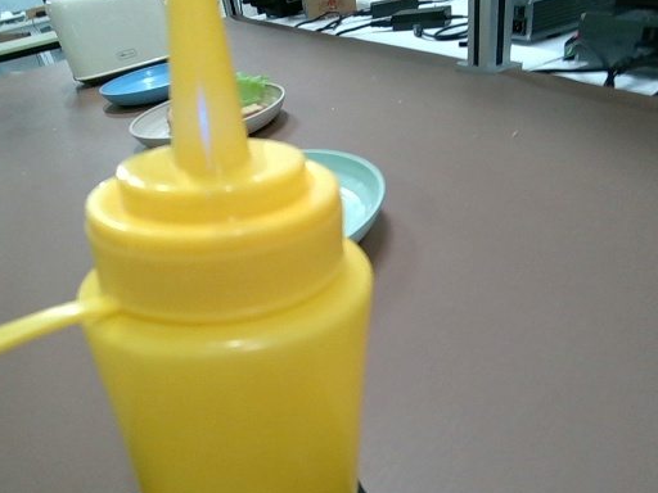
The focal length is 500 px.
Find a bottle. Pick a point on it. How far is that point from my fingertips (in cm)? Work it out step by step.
Where the fingertips would meet: pixel (278, 475), depth ≈ 16.4 cm
Bottle: pixel (229, 356), depth ≈ 7.2 cm
Forward = object depth − fingertip depth = 7.2 − 16.4 = -9.2 cm
Right of the fingertips ≈ -0.1 cm
Down from the fingertips ≈ -5.1 cm
Distance = √(forward² + right² + down²) = √((-9.2)² + (-0.1)² + (-5.1)²) = 10.5 cm
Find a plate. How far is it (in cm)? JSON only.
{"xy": [361, 177], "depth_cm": 39.8}
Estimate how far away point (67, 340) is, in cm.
32.5
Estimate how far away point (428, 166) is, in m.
0.437
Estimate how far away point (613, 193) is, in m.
0.349
